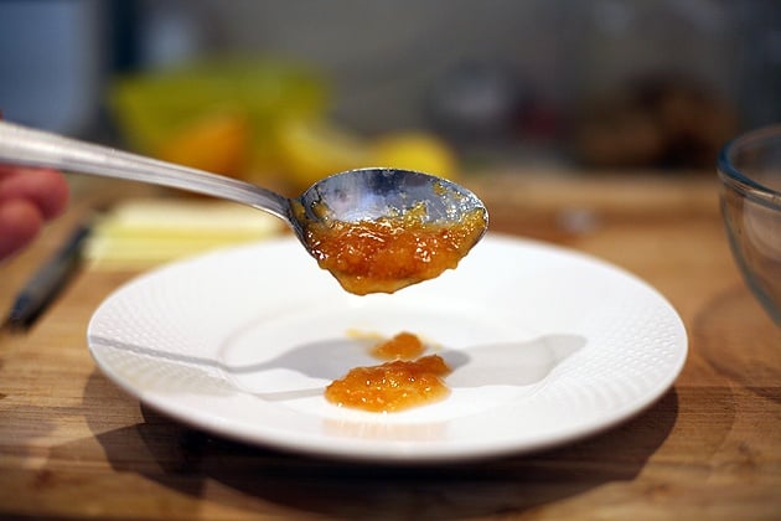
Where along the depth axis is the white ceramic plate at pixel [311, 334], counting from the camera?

roughly 46.4 centimeters

